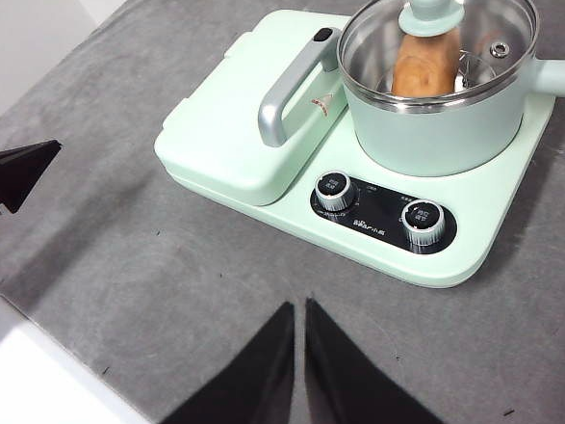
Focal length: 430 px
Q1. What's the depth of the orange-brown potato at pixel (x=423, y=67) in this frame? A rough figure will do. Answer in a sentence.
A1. Its depth is about 348mm.

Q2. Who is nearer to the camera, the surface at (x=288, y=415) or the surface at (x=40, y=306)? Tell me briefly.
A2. The surface at (x=288, y=415).

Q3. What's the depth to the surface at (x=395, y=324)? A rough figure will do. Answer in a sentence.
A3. The depth is 377mm.

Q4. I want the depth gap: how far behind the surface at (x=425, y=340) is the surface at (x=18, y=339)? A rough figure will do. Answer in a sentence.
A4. I'd say 136mm.

